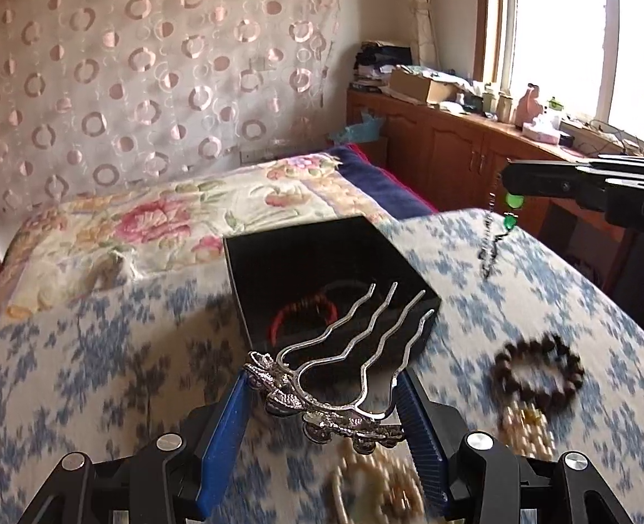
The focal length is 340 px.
Q1. How far away from the viewer does the blue floral bedspread at [104, 356] sit?
A. 359mm B. 235mm C. 154mm
A1. B

Q2. How far away from the viewer does the silver hair comb at [283, 400] sit?
A. 104mm B. 54mm C. 28mm
A2. A

Q3. How far away from the viewer does the wooden cabinet at [465, 162] sit?
A. 2230mm B. 1467mm C. 3391mm D. 5156mm
A3. B

Q4. How far away from the viewer does the open black box at [326, 267] sit?
A. 172mm B. 313mm C. 570mm
A4. B

Q5. How far away from the viewer does the spot at [409, 282] sit?
A. 361mm B. 768mm C. 247mm D. 526mm
A5. C

Q6. How far away from the viewer does the spot at [73, 68] sit?
A. 1260mm B. 7704mm C. 2304mm D. 4213mm
A6. A

